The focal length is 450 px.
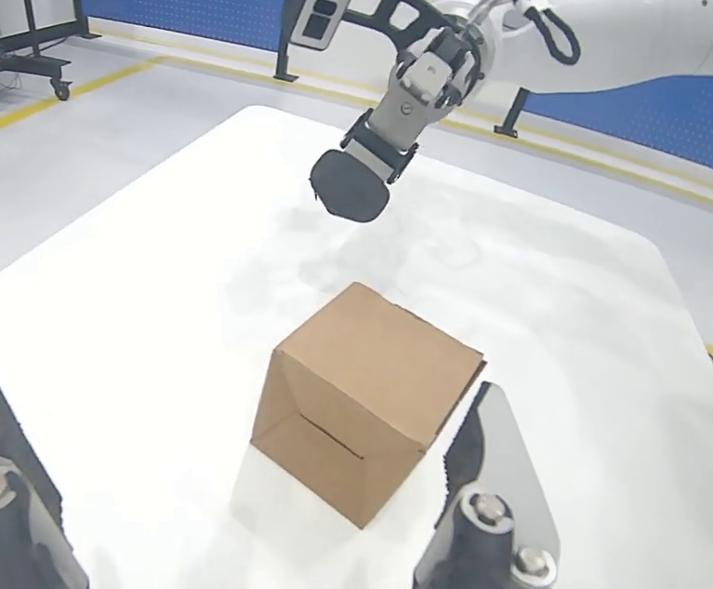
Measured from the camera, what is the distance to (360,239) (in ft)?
1.558

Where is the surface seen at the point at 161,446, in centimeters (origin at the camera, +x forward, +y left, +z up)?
(22.9, 10.9, -8.5)

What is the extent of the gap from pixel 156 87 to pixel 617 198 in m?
2.591

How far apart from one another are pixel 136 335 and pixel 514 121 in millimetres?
3181

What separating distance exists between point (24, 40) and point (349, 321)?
137.68 inches

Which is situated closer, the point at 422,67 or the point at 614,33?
the point at 422,67

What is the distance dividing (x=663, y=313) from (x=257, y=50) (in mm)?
3181

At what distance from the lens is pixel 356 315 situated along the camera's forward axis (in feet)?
0.806

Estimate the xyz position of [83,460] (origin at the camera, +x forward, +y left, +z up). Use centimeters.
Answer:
(20.6, 14.5, -8.7)

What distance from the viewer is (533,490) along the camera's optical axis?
9.7cm

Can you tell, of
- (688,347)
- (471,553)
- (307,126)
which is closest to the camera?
(471,553)

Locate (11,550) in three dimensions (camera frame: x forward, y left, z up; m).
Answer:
(0.054, 0.053, -0.039)

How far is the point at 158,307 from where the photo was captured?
0.315 m

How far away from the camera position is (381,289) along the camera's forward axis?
0.417 metres

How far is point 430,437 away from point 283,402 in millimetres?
74

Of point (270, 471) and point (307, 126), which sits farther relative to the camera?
point (307, 126)

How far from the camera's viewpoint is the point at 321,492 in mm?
237

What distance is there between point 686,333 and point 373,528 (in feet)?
1.433

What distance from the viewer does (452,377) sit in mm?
233

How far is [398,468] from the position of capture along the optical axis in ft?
0.669

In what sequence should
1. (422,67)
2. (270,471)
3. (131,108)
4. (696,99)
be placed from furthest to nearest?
1. (696,99)
2. (131,108)
3. (422,67)
4. (270,471)

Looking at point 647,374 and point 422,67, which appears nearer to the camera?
point 422,67

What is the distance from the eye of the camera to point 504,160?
2801mm
